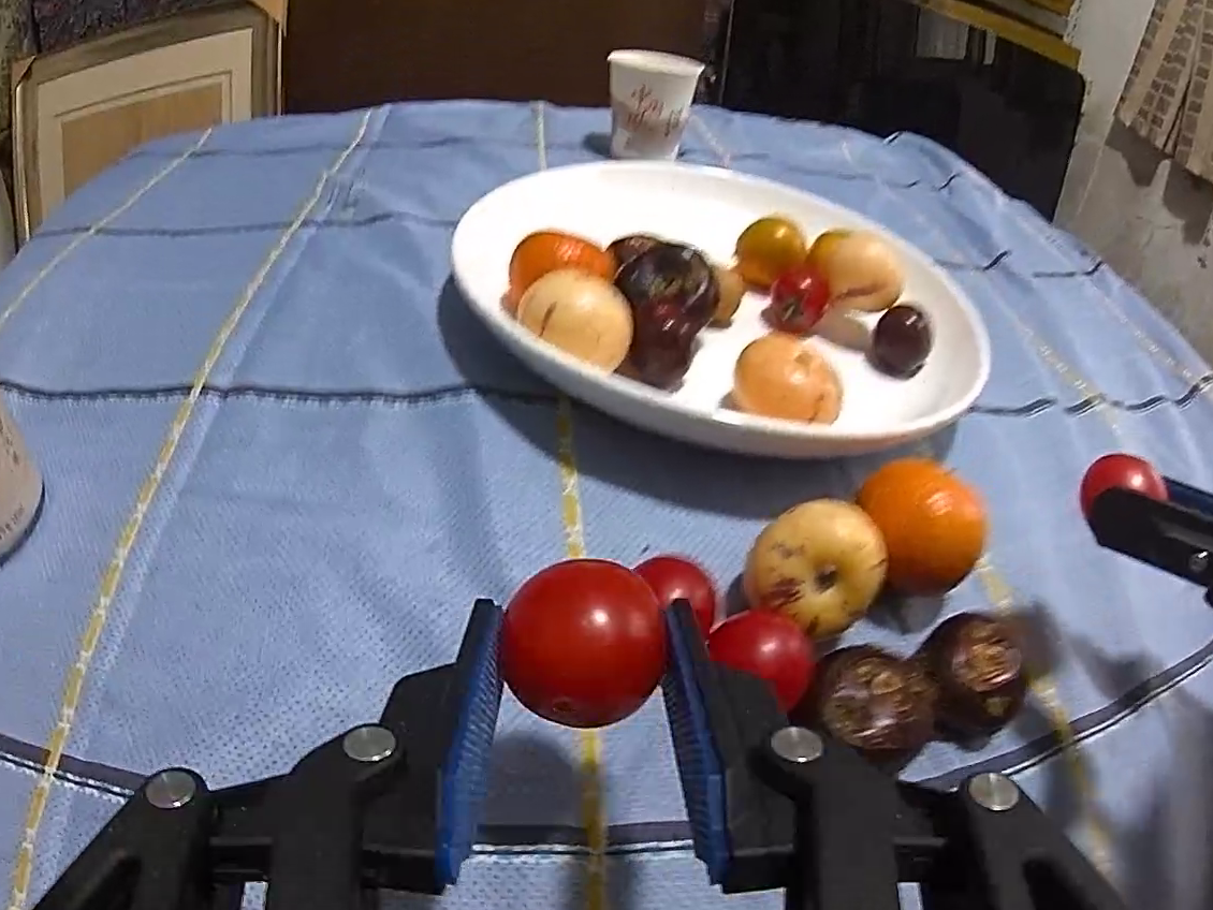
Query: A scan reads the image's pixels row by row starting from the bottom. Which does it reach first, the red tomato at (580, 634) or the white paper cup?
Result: the red tomato
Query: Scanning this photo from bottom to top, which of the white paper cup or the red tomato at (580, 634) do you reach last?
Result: the white paper cup
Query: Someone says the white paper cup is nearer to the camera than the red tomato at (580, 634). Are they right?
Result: no
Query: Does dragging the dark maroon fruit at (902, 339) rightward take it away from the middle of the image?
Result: yes
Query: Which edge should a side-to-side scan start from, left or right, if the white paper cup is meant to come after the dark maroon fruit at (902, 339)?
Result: right
